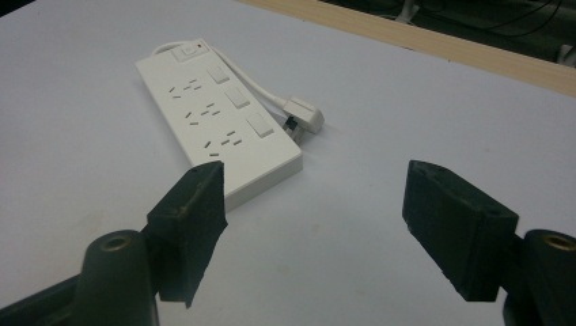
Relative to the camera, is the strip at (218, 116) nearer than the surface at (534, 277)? no
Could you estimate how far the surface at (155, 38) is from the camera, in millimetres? about 409 mm
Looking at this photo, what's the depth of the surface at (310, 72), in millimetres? about 359 mm
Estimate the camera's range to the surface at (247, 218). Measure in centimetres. about 25.1 cm
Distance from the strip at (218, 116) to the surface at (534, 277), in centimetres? about 26.3 cm
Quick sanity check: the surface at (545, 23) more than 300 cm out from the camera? no
